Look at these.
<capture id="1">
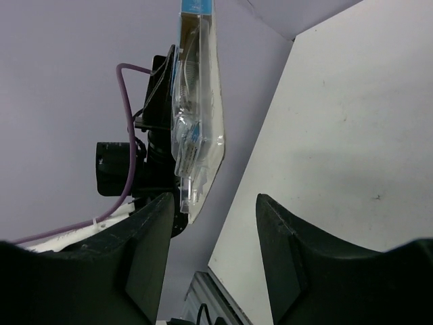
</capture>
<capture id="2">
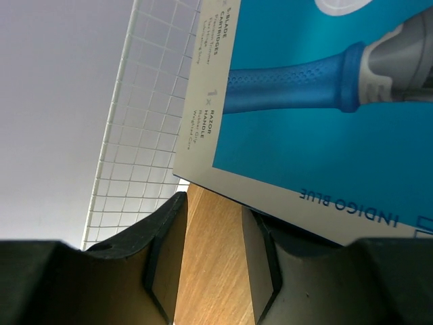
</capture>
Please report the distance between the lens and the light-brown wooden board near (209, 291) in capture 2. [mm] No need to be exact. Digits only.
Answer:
175
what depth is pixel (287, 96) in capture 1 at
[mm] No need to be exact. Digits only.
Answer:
691
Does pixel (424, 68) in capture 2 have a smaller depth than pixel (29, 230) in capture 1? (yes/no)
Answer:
Yes.
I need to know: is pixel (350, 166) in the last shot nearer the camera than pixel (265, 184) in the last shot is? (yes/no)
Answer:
Yes.
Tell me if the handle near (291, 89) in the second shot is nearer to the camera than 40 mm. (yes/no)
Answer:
No.
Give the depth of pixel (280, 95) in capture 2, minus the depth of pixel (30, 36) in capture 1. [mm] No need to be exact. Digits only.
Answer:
-478
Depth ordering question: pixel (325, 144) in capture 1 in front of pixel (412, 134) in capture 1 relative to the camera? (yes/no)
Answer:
No.
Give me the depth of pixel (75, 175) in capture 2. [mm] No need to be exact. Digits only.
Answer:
193
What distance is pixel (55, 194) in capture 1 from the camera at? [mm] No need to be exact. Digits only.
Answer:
620
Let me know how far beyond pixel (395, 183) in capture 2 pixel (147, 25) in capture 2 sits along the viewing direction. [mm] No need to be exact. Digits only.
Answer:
92
